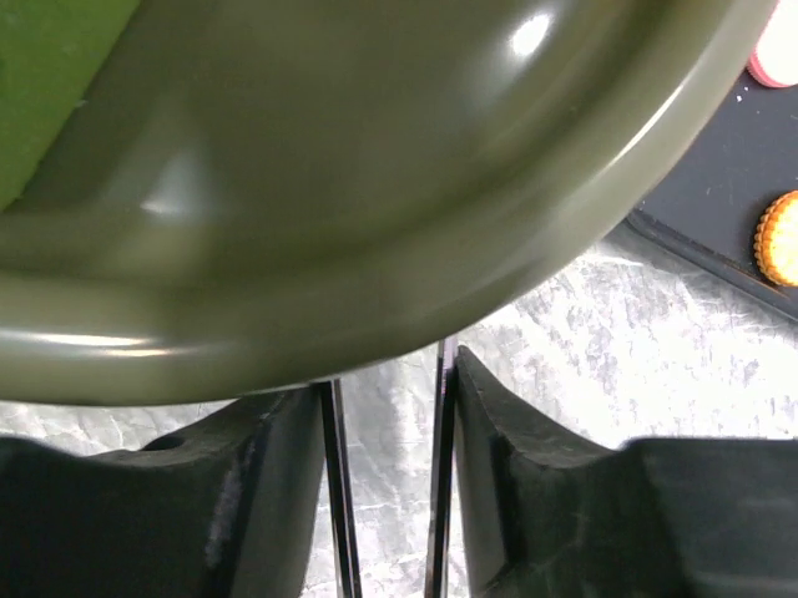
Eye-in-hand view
Starting from the middle of the photo, should the arm slide left or right to touch the black tray located at column 705, row 208?
[A] right
[B] left
A
As seen from the camera, a string stretched from the orange cookie located at column 777, row 231 to the gripper would run in which direction, right or left?
[A] right
[B] left
B
